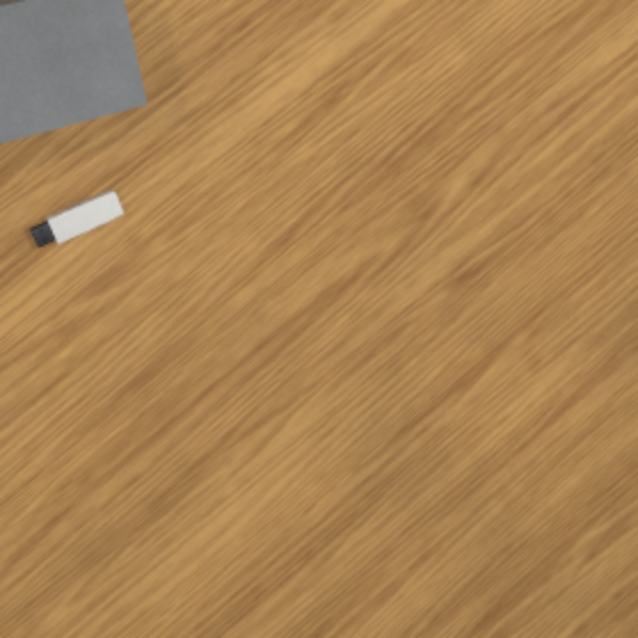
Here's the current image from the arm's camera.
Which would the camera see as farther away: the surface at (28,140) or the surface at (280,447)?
The surface at (280,447)
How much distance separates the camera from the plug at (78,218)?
0.358 m
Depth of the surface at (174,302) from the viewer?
0.392 m
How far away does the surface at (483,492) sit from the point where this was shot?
0.493 m
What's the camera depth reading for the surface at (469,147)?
0.422 m
